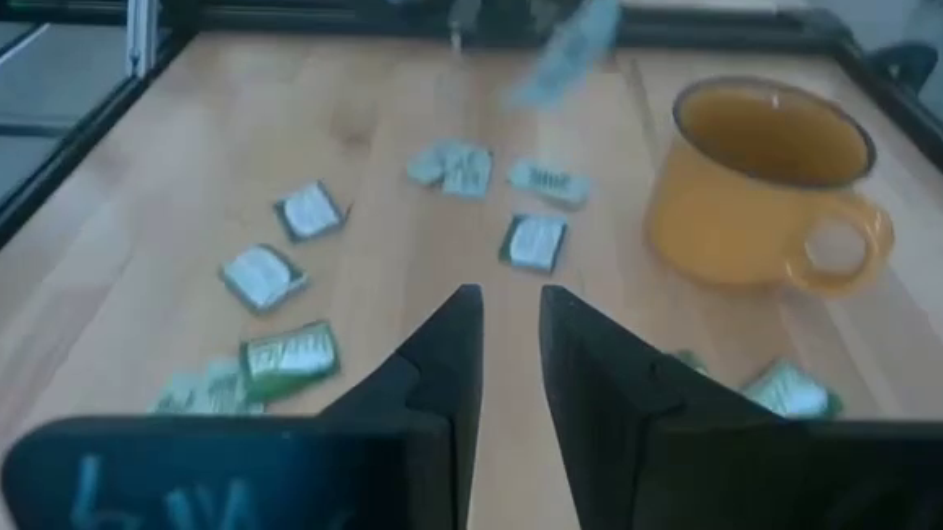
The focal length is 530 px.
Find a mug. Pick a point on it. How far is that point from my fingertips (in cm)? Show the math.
Where the fingertips would meet: at (508, 326), depth ≈ 10.9 cm
Mug: at (772, 154), depth ≈ 34.8 cm
Forward = object depth − fingertip depth = 34.8 − 10.9 = 23.9 cm
Right of the fingertips ≈ 19.9 cm
Down from the fingertips ≈ -7.3 cm
Straight-line distance = √(forward² + right² + down²) = √(23.9² + 19.9² + (-7.3)²) = 31.9 cm
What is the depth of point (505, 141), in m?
0.46
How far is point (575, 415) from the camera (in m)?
0.09
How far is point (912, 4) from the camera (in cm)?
301.2
